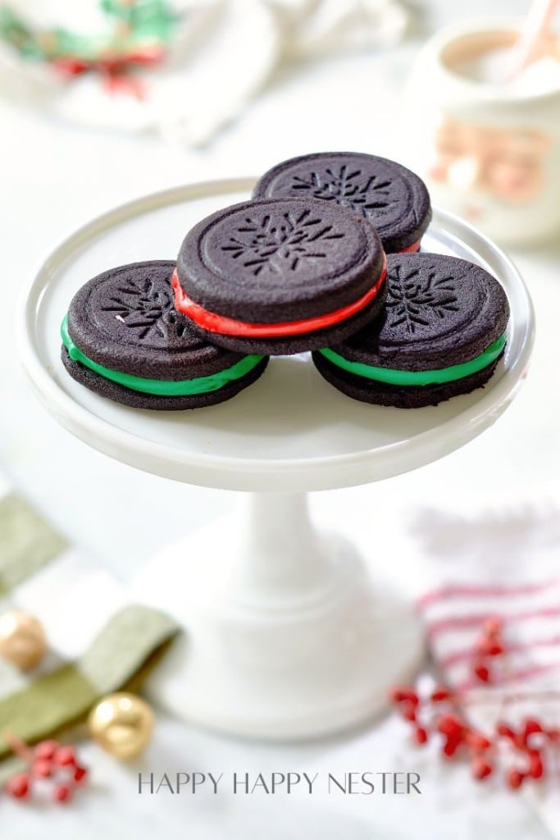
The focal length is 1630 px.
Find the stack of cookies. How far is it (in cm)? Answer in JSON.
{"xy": [293, 298], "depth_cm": 44.1}
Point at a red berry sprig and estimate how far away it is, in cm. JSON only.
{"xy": [488, 650], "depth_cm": 54.6}
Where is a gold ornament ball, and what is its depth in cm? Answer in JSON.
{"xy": [121, 724], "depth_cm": 52.1}
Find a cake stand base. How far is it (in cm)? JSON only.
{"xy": [279, 627], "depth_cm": 55.3}
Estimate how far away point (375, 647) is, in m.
0.555
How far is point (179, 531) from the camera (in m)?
0.616
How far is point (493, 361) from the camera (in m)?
0.465
